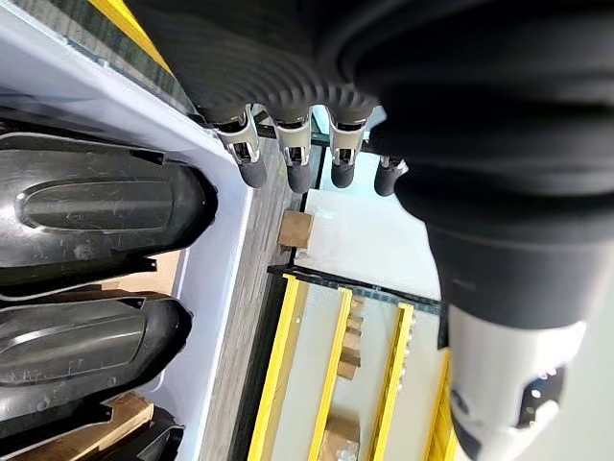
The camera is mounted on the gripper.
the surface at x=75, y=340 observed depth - 29.8 cm.
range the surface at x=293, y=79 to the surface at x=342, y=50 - 2.4 cm.
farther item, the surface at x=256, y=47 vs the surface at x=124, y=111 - The surface at x=124, y=111.
